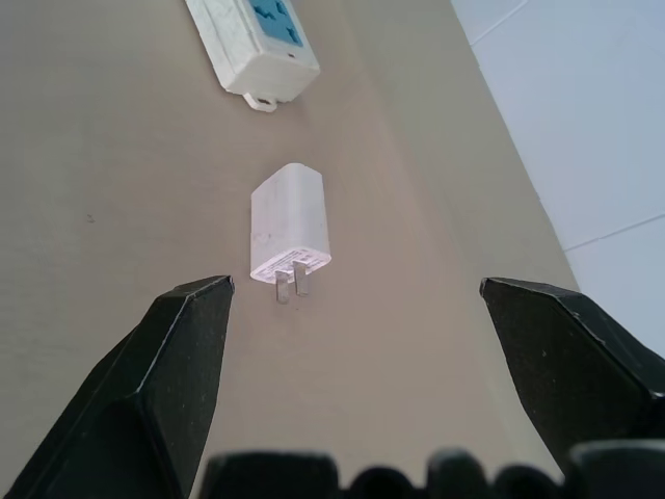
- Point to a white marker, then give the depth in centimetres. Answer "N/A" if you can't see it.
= N/A
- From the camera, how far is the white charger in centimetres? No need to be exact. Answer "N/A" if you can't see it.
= 18
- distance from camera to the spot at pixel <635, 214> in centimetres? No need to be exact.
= 55
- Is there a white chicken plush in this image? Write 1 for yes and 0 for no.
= 0
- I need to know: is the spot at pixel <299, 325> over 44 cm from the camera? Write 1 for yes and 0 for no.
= 0
